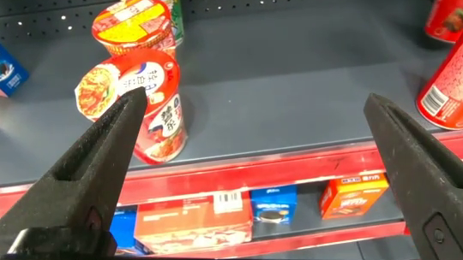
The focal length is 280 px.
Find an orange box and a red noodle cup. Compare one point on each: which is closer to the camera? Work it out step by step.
Orange box: pixel (351, 193), depth ≈ 57.2 cm
Red noodle cup: pixel (133, 25), depth ≈ 32.2 cm
Depths: 32.2 < 57.2
Closer: red noodle cup
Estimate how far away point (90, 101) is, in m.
0.240
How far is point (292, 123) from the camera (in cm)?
35.5
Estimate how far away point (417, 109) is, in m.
0.360
